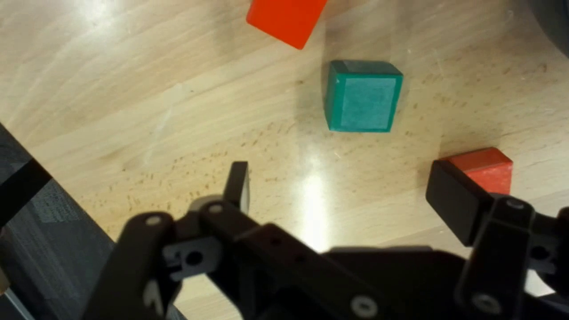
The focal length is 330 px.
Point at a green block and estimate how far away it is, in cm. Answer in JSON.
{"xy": [364, 81], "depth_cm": 16.0}
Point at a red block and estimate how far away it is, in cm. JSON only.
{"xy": [285, 18], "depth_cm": 13.4}
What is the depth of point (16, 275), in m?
1.511
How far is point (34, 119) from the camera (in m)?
0.196
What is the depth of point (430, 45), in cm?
17.7
